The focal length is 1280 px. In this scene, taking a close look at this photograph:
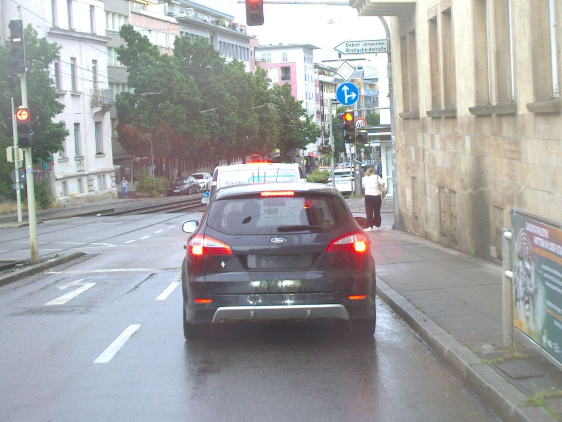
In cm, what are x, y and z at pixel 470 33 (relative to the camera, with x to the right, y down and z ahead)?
(311, -288, 2103)

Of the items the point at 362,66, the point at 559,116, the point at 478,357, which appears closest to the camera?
the point at 478,357

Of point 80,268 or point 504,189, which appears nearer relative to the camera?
point 504,189

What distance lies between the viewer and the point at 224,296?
36.7 ft

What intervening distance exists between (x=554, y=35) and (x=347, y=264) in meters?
5.58

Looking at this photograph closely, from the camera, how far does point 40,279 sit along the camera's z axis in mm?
20719

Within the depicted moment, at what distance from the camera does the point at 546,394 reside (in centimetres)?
768

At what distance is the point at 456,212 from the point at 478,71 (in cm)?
445

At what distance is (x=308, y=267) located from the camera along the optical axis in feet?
36.4

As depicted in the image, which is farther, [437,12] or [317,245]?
[437,12]

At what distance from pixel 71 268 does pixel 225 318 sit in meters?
12.4

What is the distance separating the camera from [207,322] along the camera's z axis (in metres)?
11.4

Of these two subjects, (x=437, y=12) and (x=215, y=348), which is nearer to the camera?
(x=215, y=348)

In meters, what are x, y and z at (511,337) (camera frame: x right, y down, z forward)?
(1.89, 1.03, 10.51)

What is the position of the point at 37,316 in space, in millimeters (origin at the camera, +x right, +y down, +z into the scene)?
(-2820, 1216, 14893)

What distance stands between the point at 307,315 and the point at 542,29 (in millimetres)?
6006

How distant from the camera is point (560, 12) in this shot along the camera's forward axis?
50.0ft

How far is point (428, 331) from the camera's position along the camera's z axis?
12.1m

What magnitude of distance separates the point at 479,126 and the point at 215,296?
10339 millimetres

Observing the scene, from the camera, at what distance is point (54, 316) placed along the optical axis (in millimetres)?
14604

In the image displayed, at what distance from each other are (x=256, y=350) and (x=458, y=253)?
10336 mm

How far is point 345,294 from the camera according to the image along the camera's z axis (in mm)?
11195

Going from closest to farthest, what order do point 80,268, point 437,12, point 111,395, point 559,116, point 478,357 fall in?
point 111,395 → point 478,357 → point 559,116 → point 80,268 → point 437,12
